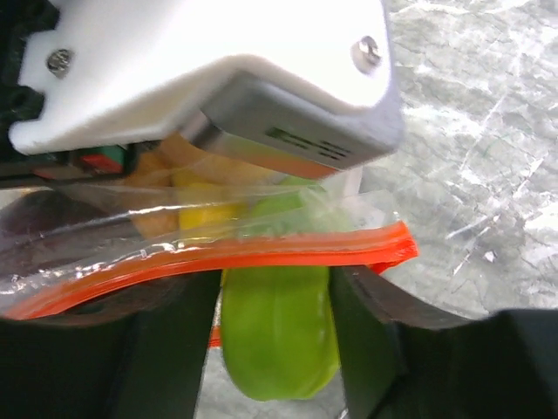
Question: What's the distance from my viewpoint to the long orange-red zip strip at pixel [261, 253]?
Answer: about 11.9 centimeters

Question: What's the distance from my viewpoint to the spot at [30, 142]?
Answer: about 6.2 centimeters

Question: What's the distance from my viewpoint to the spot at [221, 313]?
Answer: about 13.4 centimeters

Question: What's the distance from my viewpoint to the spot at [207, 309]?
Answer: about 12.2 centimeters

